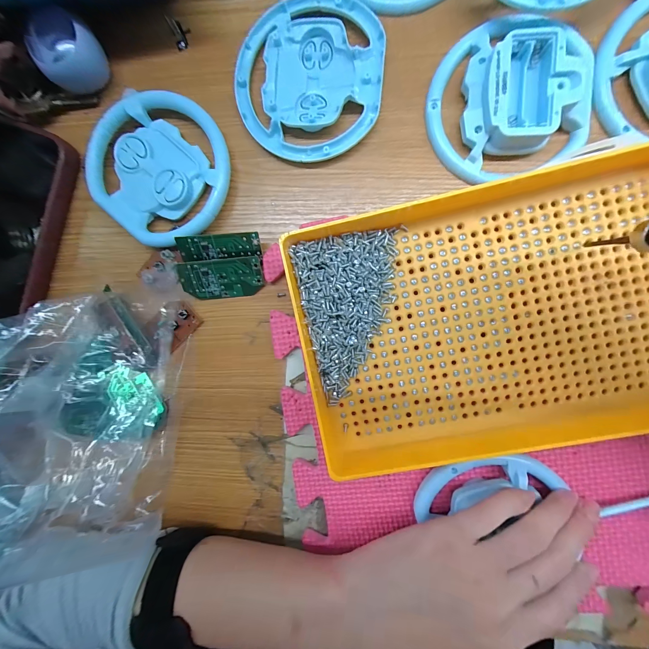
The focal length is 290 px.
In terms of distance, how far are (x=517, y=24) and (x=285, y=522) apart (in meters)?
0.378

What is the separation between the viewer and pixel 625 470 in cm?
18.9

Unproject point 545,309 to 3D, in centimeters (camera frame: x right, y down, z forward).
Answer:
(13.7, -0.9, 17.9)

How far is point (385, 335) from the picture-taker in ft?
0.624

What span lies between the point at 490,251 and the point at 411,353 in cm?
8.0

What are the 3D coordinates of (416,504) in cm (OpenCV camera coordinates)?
(6.3, 12.2, 19.6)

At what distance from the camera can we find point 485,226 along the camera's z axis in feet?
0.596

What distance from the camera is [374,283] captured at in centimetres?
18.4

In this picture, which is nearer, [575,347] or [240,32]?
[575,347]

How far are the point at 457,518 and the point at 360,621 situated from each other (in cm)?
7.9

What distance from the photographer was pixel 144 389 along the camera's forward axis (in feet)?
0.734

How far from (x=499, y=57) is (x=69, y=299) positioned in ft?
1.050

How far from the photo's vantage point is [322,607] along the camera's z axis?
0.536ft

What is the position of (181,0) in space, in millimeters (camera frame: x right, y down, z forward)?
(-102, -231, 206)

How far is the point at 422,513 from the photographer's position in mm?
193

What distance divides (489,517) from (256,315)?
196mm

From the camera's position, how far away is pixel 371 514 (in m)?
0.209

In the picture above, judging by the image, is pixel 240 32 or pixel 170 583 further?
pixel 240 32

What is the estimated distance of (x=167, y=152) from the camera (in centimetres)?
20.7

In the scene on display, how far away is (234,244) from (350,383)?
127 millimetres

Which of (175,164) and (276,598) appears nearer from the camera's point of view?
(276,598)
